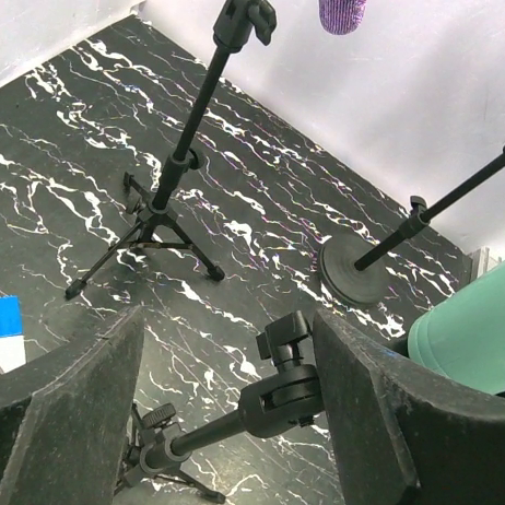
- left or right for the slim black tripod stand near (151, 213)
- left
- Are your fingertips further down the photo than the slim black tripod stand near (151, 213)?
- yes
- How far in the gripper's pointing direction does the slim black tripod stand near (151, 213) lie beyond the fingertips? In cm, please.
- 23.5 cm
